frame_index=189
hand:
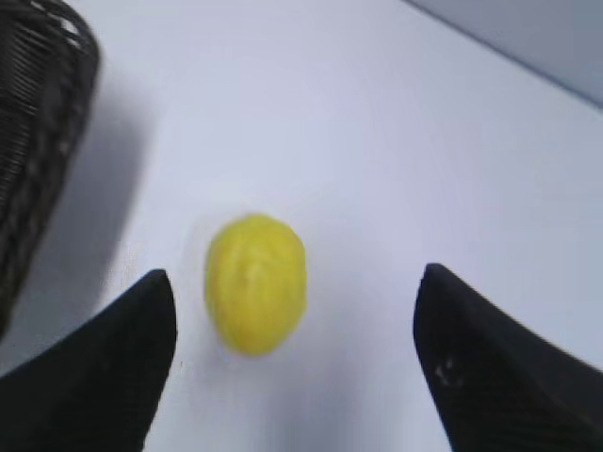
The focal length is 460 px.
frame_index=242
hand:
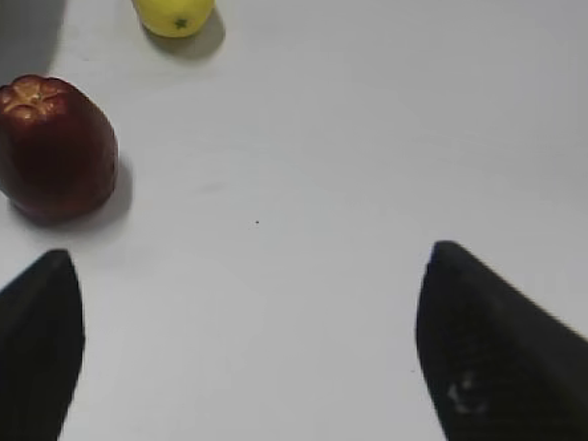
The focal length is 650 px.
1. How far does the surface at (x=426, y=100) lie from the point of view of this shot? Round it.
0.46 m
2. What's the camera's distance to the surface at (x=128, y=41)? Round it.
0.47 m
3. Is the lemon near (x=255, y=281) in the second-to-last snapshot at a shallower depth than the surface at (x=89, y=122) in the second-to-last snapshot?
Yes
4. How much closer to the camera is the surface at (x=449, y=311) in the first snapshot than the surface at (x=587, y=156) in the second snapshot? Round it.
0.35 m
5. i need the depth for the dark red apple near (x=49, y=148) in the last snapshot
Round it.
0.33 m
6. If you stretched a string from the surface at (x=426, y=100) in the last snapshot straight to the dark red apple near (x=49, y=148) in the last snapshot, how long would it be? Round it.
0.26 m
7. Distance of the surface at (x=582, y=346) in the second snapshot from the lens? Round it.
0.09 m
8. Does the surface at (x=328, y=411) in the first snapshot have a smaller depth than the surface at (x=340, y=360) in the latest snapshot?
Yes
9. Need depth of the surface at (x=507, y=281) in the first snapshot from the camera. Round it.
0.33 m
